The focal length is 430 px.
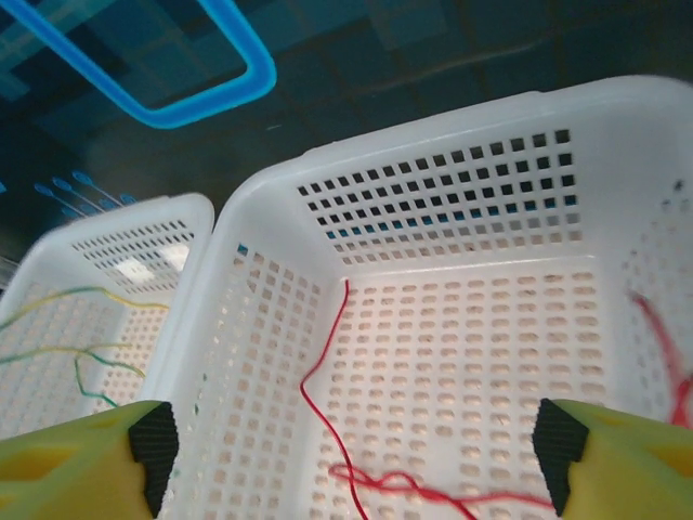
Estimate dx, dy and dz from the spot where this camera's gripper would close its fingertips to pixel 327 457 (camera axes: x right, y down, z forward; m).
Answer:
(-0.015, 0.092, 0.183)

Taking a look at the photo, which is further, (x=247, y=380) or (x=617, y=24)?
(x=247, y=380)

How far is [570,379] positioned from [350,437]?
5.42 inches

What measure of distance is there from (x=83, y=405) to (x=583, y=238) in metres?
0.47

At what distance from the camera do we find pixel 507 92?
22.5 cm

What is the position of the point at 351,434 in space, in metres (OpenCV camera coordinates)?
(0.002, 0.111, 0.276)

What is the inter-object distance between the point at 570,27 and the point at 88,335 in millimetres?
481

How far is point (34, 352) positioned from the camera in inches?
15.76

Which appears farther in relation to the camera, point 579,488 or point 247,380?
point 247,380

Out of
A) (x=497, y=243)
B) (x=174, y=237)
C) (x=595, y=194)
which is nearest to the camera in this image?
(x=595, y=194)

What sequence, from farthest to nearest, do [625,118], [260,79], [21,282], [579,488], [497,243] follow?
[21,282] → [497,243] → [260,79] → [625,118] → [579,488]

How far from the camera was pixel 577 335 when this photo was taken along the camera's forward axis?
238mm

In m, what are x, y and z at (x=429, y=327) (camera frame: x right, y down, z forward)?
(0.055, 0.043, 0.288)

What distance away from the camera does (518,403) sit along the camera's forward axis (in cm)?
23.7

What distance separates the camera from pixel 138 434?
8.0 cm

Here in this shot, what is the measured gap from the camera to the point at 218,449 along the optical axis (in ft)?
0.80

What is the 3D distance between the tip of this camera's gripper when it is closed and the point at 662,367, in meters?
0.16

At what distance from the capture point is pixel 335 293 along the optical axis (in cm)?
33.1

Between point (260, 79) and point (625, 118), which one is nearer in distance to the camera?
point (625, 118)

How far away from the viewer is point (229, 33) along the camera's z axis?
0.744ft

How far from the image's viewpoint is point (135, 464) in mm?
79

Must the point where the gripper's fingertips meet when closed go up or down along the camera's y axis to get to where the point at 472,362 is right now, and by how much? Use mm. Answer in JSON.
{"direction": "down", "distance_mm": 25}

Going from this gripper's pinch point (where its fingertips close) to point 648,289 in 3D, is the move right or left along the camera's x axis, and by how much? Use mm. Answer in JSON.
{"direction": "right", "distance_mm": 138}

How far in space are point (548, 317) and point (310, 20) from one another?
21.1cm

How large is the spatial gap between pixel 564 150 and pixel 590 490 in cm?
18.0

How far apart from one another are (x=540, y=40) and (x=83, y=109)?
0.30m

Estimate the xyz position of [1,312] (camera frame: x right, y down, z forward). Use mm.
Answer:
(-322, 45, 389)
